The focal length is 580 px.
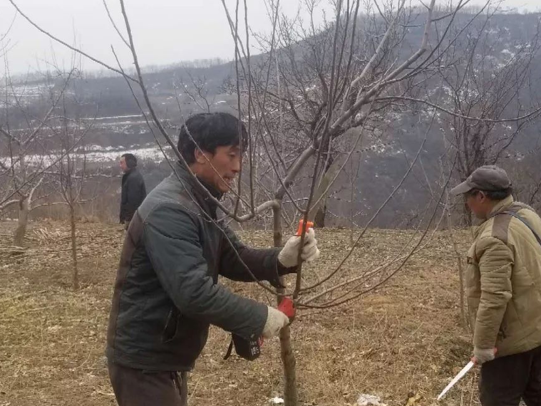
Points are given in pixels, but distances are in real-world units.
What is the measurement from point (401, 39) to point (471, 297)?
1633 millimetres

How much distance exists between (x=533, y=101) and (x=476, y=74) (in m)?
1.39

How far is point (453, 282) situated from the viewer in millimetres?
7967

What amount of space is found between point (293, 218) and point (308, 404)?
5.21 feet

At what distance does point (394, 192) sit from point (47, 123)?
7746 millimetres

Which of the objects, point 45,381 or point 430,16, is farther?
point 45,381

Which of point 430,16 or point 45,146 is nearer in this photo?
point 430,16

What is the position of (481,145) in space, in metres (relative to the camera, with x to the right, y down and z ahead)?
(4.02, -1.10, 11.19)

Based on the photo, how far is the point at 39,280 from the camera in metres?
8.33

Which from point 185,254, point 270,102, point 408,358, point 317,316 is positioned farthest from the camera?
point 317,316

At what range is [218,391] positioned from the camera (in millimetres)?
4469

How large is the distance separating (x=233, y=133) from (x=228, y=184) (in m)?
0.18

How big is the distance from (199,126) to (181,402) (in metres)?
1.10

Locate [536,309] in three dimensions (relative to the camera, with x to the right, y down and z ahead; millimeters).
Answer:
(1308, 526, 2862)

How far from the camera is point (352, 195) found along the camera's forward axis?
12.6 feet

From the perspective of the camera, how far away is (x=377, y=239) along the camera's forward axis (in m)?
11.1

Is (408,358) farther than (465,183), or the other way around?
(408,358)

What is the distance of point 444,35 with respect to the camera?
1852 millimetres

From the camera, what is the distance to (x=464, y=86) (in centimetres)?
890

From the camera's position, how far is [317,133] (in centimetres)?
207

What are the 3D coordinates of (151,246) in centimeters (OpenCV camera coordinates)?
(-39, 14, 190)

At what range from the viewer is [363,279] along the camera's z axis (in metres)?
2.37

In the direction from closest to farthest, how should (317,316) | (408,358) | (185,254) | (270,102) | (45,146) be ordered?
(185,254) < (270,102) < (408,358) < (317,316) < (45,146)
